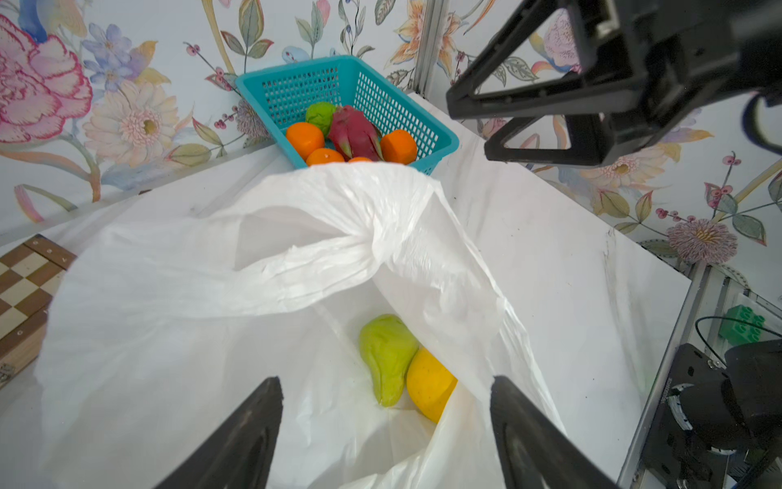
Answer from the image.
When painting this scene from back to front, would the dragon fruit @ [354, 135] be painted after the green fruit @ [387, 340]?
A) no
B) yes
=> A)
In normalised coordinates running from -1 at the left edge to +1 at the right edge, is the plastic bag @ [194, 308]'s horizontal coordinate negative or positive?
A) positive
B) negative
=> B)
